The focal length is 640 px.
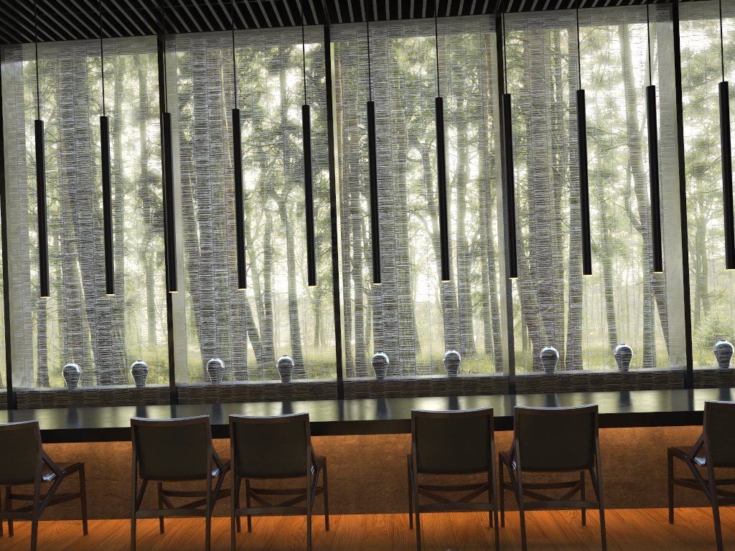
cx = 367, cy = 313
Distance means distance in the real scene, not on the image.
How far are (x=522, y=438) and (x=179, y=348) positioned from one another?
3431mm

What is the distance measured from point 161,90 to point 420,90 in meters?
2.32

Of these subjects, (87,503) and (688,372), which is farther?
(688,372)

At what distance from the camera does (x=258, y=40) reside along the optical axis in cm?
569

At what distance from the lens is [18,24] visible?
18.0ft

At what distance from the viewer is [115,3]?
5.07m

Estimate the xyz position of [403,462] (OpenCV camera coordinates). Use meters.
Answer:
(0.24, 1.02, 4.35)

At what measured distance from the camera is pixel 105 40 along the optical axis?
5719 mm

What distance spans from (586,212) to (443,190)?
980 millimetres

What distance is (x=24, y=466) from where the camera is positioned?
3.73 m

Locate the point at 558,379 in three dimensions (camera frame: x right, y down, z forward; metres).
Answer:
(1.67, 0.58, 5.54)

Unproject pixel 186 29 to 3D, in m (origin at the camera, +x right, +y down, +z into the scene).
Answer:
(-1.59, -2.49, 5.56)

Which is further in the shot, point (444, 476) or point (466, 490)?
point (444, 476)

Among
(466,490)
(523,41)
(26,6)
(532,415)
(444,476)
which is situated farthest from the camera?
(523,41)

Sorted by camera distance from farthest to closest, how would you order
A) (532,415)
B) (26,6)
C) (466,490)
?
(26,6)
(466,490)
(532,415)

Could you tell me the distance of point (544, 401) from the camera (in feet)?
14.9

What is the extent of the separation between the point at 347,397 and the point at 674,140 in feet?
11.8

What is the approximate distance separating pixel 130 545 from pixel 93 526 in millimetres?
916

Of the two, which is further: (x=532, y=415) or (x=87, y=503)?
(x=87, y=503)

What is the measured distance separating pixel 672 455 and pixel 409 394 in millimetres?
2271

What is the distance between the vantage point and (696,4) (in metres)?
5.46

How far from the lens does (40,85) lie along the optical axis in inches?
753

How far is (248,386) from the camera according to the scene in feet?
18.6
